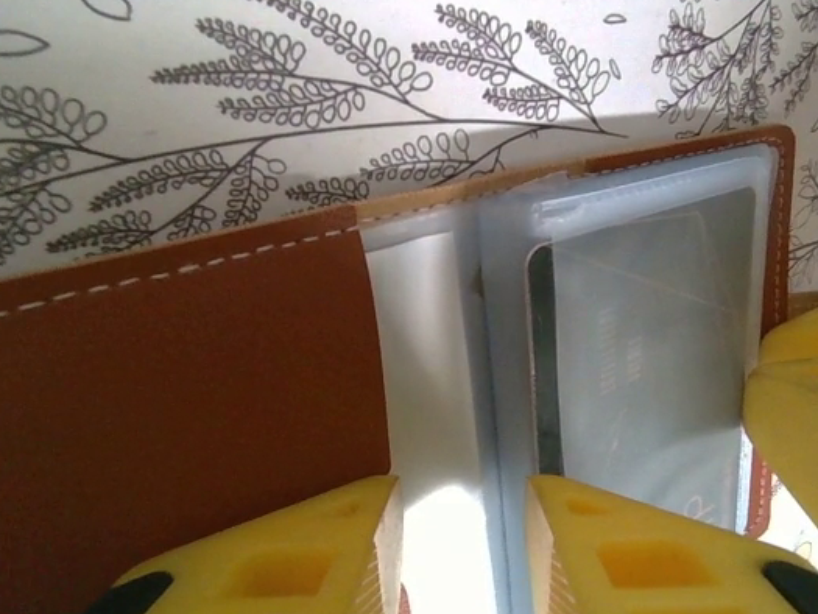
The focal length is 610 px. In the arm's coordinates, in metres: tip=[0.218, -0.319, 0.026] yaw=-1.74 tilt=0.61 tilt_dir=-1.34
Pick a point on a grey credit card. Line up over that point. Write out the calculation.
Grey credit card: pixel (653, 342)
Where the gripper would land: (445, 483)
Gap right in the picture ≈ 0.037 m
Gap up in the picture ≈ 0.019 m
Picture right, in the arm's axes = (cos(yaw), sin(yaw)) = (cos(-1.74), sin(-1.74)) = (-0.168, -0.986)
Picture up, in the arm's axes = (-sin(yaw), cos(yaw)) = (0.986, -0.168)
Move = gap right · picture right + gap up · picture up = 0.037 · (-0.168, -0.986) + 0.019 · (0.986, -0.168) = (0.013, -0.040) m
New position = tip + move = (0.218, -0.319) + (0.013, -0.040) = (0.231, -0.359) m
Length of the move = √(0.013² + (-0.040)²) = 0.042 m
Lined up to begin with (within 0.02 m)? 0.042 ≥ 0.02, so no
